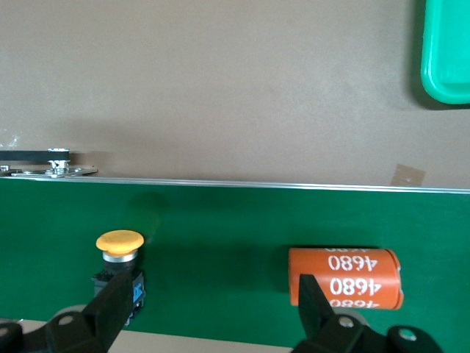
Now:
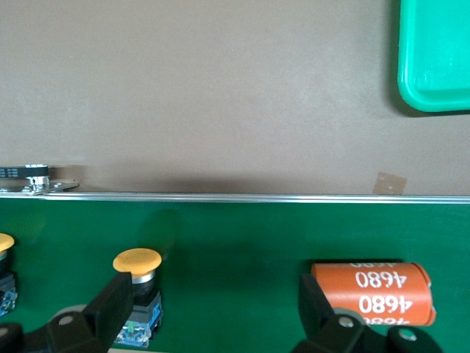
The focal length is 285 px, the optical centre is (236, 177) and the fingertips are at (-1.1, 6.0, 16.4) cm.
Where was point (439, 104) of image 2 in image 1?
[462, 96]
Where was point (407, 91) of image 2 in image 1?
[430, 83]
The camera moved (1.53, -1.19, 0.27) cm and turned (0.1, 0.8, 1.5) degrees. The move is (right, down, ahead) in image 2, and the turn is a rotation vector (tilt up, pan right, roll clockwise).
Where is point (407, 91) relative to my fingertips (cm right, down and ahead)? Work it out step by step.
Match in image 1: (430, 83)
Lens distortion: small
With the camera's turn undone = (430, 83) rotated by (-0.1, -0.8, -1.5) degrees = (422, 79)
Parallax in x = 422 − 407 = 15 px
Pixels from centre = 422 − 236 = 186 px
Depth = (focal length × move right − pixels from centre × move ahead) ÷ parallax = (285 × 1.53 − 186 × 0.27) ÷ 15 = (436.05 − 50.22) ÷ 15 = 385.83 ÷ 15 = 25.7 cm
Right of the camera ≈ 15.5 cm
Down from the camera ≈ -7.9 cm
Offset = (right, down, depth) − fingertips = (15.5, -7.9, 25.7) − (-1.1, 6.0, 16.4) = (16.6, -13.9, 9.3) cm
Between the fingers? no
